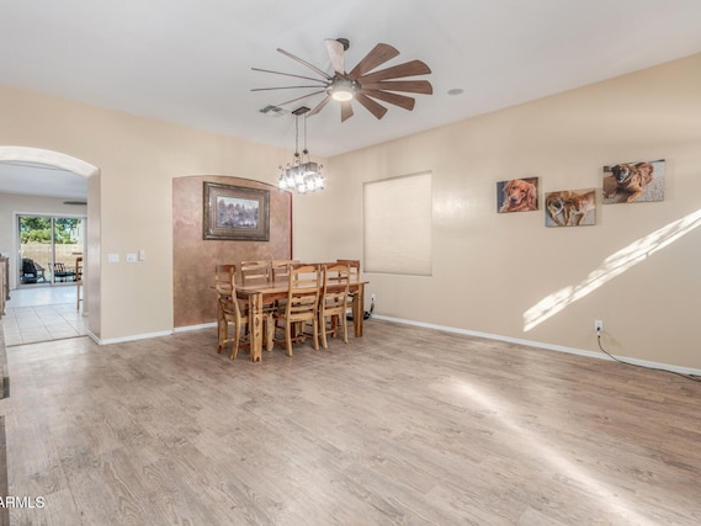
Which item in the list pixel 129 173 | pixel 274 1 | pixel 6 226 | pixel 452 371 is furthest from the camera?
pixel 6 226

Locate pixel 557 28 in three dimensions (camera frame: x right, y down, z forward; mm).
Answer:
(1741, -1970, 3074)

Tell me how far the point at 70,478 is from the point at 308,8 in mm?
3454

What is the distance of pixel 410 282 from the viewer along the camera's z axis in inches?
236

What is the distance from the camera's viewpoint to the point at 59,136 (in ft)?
14.3

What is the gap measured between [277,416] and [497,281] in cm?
349

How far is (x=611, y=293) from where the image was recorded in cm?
405

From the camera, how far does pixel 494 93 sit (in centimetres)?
432

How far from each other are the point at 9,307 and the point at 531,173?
10099 millimetres

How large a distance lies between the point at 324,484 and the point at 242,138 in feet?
17.9

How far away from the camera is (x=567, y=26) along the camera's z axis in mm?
3043

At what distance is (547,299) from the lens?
14.8 feet

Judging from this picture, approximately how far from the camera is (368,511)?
69.9 inches

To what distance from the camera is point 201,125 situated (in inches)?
212

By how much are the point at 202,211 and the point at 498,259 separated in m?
4.47

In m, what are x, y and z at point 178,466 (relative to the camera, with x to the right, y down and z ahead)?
(-1.00, 1.18, 2.13)

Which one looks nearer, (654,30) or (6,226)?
(654,30)

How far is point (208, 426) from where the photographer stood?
8.52 ft

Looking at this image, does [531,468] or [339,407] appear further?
[339,407]

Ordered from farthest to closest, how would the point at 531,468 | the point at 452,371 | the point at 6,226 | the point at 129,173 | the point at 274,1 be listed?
the point at 6,226 → the point at 129,173 → the point at 452,371 → the point at 274,1 → the point at 531,468

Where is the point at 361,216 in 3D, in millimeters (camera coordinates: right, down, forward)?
(203, -871, 6797)

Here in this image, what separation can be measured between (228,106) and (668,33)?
458cm

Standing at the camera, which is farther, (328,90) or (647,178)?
(647,178)
